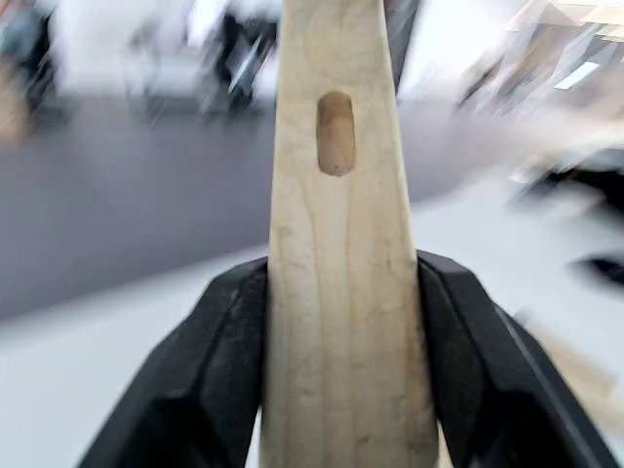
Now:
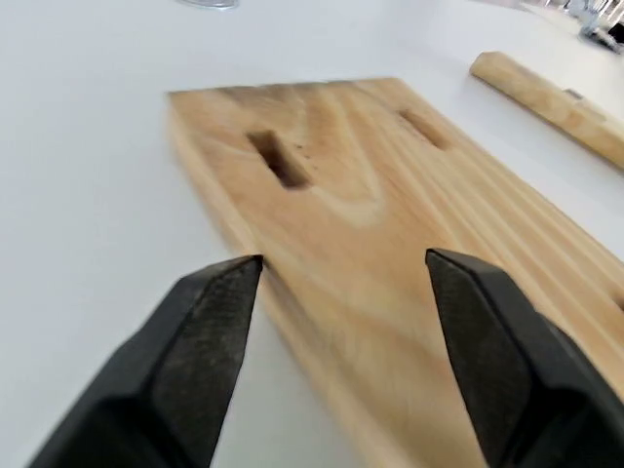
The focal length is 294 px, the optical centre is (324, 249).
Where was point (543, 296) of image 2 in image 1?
out of view
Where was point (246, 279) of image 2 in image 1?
on the gripper
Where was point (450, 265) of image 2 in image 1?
on the gripper
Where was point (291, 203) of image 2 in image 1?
moved
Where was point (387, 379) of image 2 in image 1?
out of view
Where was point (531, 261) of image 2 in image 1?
out of view
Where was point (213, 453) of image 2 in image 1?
on the gripper
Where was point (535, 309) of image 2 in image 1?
on the gripper
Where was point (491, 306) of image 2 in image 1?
on the gripper
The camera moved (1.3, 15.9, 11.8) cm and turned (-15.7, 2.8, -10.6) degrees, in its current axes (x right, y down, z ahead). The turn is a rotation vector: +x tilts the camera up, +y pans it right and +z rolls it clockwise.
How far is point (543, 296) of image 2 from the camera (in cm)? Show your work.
Match in image 1: out of view, so can't triangulate
Depth: about 12.5 cm
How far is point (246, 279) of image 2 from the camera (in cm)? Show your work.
Match in image 1: it moves with the camera, so can't triangulate
Depth: about 8.3 cm
